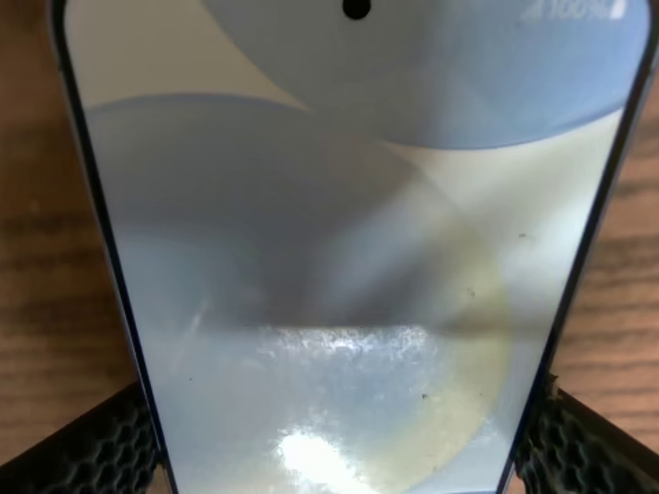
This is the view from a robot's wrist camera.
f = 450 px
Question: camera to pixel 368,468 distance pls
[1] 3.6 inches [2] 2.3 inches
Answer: 1

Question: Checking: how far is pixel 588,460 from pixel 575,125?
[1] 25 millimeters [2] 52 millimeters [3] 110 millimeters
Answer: 2

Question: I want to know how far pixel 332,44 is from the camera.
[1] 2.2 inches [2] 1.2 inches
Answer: 1

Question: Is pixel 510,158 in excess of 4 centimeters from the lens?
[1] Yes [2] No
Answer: 1

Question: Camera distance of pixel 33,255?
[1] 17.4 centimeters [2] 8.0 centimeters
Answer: 2

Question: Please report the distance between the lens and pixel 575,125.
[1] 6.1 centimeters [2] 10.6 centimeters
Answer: 1

